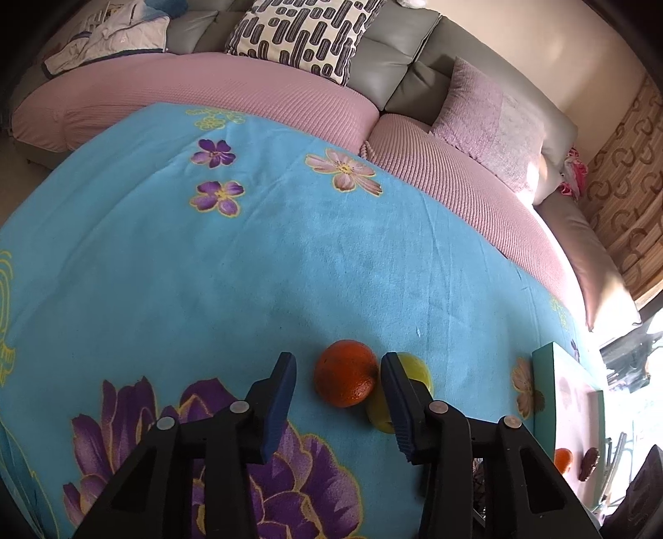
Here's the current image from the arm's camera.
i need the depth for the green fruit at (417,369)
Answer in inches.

5.3 in

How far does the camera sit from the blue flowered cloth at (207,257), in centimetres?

14.3 cm

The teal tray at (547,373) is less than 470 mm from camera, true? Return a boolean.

true

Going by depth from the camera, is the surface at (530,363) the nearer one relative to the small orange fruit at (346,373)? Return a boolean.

false

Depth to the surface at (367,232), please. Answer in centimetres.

21.3 cm

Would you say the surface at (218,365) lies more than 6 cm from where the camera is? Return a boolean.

true

